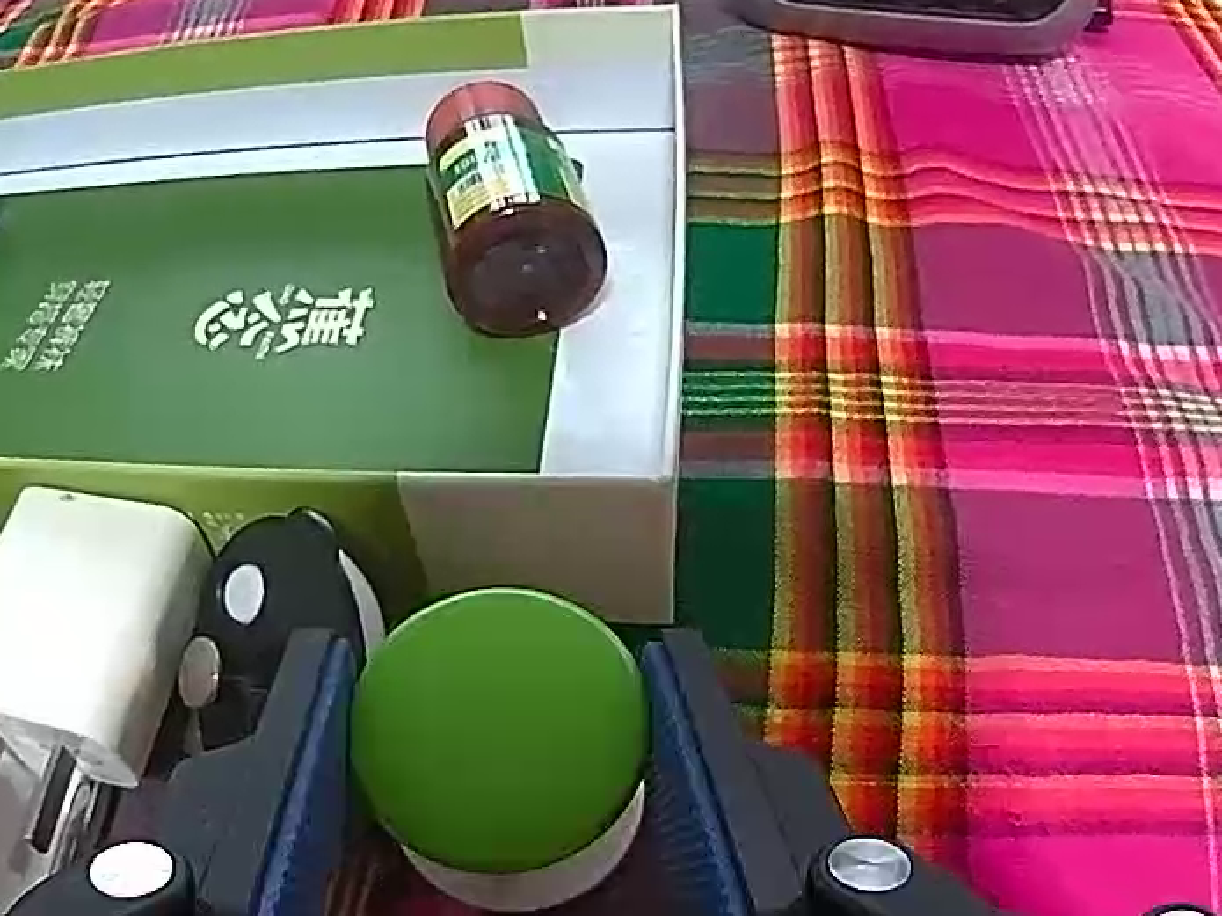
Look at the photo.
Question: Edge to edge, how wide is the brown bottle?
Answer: My estimate is 27mm.

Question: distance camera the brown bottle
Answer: I'd say 202mm.

